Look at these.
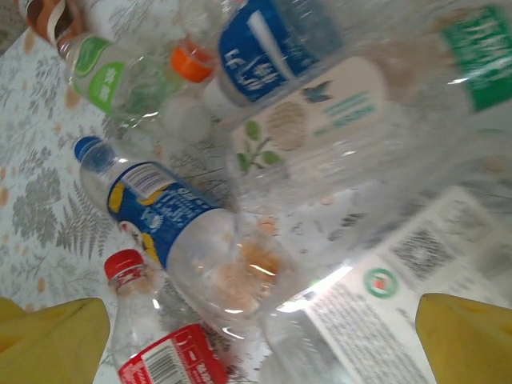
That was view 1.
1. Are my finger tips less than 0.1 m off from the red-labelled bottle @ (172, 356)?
no
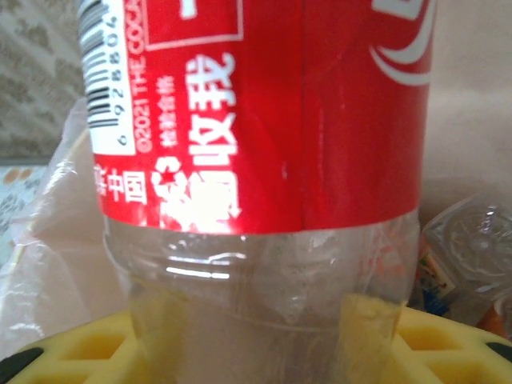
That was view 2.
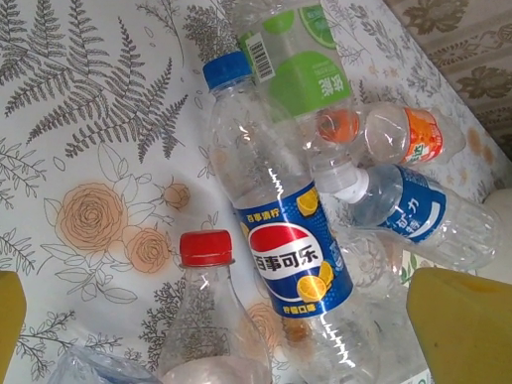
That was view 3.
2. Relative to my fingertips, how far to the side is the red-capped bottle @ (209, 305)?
0.001 m left
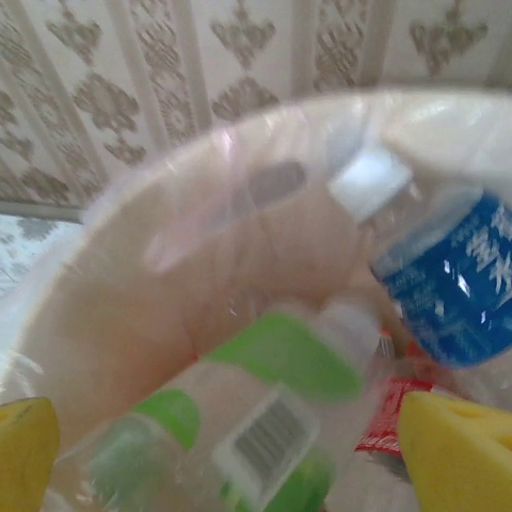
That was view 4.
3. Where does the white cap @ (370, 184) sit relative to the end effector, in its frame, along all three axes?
0.058 m right / 0.028 m up / 0.090 m forward
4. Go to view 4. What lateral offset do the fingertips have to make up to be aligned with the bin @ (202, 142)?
0.009 m left
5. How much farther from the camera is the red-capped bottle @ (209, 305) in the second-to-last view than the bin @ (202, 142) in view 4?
0.051 m
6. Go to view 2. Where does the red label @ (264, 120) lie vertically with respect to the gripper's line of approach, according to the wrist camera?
0.060 m up
